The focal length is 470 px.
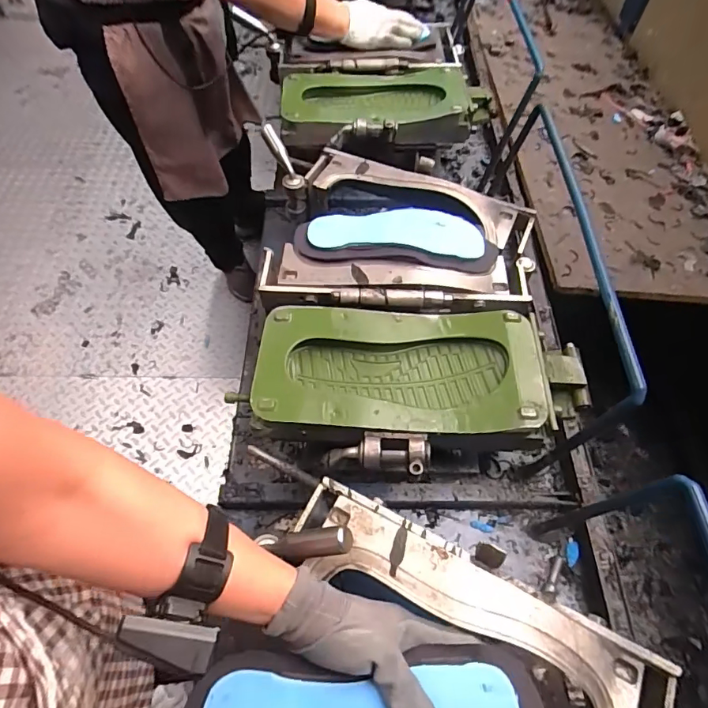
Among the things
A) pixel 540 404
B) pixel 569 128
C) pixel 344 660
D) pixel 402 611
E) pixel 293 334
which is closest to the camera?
pixel 344 660

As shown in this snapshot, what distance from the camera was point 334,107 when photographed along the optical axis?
96.5cm

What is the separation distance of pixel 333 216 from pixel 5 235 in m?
1.92

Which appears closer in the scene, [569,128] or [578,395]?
[578,395]

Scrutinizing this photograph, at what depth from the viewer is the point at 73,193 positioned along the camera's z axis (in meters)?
2.02

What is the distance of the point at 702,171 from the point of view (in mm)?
1092

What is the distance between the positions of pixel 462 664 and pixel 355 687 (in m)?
0.09

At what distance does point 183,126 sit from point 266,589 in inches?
39.82

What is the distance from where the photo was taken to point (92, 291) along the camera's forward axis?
5.701ft

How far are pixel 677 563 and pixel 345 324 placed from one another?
1217 mm

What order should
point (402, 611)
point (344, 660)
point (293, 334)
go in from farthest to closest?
point (293, 334), point (402, 611), point (344, 660)

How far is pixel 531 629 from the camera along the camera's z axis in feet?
1.40

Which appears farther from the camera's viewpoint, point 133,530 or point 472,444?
point 472,444

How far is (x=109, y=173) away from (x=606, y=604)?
240.2 cm

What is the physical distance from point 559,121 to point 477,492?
1.02 m

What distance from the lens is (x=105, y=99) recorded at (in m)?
1.06

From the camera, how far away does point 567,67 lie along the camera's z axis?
4.276 ft

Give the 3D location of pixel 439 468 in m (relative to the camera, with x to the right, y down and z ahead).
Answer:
(0.125, 0.167, 0.674)

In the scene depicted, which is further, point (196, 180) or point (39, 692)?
point (196, 180)

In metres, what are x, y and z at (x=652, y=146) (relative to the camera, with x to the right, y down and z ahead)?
(0.734, -0.509, 1.135)

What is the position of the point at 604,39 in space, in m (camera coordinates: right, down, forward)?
(0.790, -0.990, 1.455)

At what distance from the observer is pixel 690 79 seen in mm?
1191

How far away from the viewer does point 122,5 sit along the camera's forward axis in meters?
0.85
